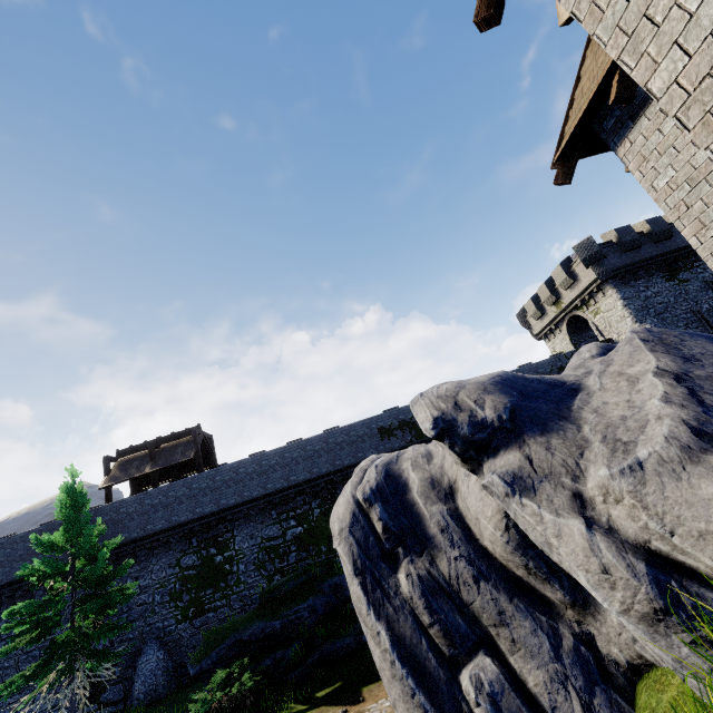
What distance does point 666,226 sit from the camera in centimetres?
2531

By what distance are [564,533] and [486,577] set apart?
138 centimetres

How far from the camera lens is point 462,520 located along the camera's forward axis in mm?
3975

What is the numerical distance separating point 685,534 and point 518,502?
97 cm

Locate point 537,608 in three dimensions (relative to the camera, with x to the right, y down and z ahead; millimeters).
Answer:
(1616, 2252, 3182)

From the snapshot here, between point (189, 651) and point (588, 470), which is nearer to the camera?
point (588, 470)

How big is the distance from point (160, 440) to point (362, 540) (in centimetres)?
2604

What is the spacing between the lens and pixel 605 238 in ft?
85.8

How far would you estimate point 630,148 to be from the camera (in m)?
6.14

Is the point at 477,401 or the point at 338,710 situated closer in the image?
the point at 477,401

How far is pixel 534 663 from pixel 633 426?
2132mm

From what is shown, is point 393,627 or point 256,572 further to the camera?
point 256,572

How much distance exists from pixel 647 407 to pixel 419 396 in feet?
6.97

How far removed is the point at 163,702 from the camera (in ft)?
56.5

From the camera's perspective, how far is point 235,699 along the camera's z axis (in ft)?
41.8

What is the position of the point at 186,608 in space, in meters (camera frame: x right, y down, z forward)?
(-9.81, 14.57, 20.58)

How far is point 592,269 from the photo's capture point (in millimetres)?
25203

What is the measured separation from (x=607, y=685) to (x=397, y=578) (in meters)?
1.91

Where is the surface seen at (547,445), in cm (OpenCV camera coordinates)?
(161, 75, 300)

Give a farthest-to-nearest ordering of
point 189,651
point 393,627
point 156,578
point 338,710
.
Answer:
point 156,578
point 189,651
point 338,710
point 393,627

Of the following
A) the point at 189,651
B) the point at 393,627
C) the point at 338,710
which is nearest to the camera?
the point at 393,627

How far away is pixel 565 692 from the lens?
108 inches

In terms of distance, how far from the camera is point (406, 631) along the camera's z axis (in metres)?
3.57
